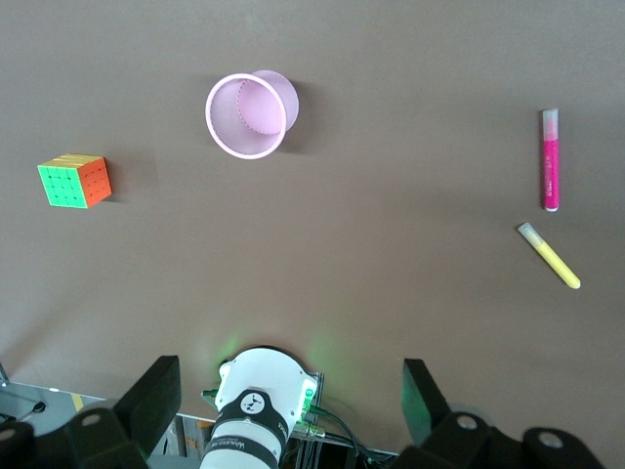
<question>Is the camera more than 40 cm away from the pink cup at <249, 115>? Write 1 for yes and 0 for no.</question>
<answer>1</answer>
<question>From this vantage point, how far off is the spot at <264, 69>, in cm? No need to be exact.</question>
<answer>47 cm</answer>
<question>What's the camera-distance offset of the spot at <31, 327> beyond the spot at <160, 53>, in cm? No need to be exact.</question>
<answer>28 cm</answer>
